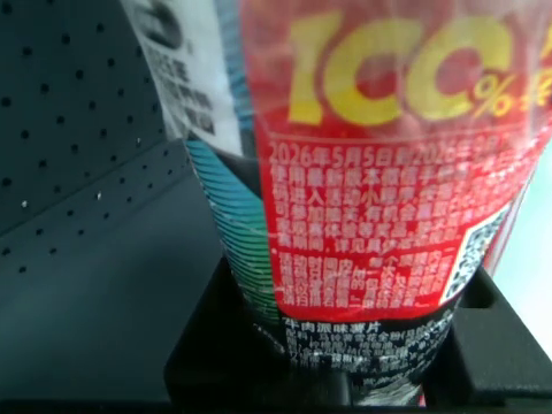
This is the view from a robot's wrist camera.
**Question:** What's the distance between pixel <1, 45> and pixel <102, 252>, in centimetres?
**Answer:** 17.0 centimetres

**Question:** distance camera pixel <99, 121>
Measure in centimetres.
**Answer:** 29.8 centimetres

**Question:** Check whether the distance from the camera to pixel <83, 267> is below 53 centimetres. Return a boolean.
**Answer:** true

